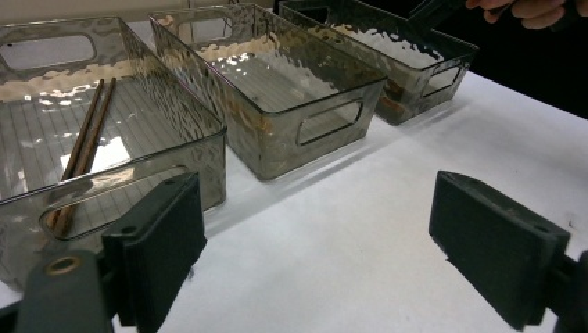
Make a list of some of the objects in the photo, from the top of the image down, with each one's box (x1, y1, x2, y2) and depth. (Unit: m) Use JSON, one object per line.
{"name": "clear gray plastic bin", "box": [279, 0, 478, 125], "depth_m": 0.338}
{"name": "clear gray plastic bin", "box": [150, 4, 386, 180], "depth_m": 0.398}
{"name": "clear gray plastic bin", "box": [0, 18, 226, 290], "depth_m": 0.316}
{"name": "brown wooden chopstick", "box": [47, 78, 116, 237], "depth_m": 0.270}

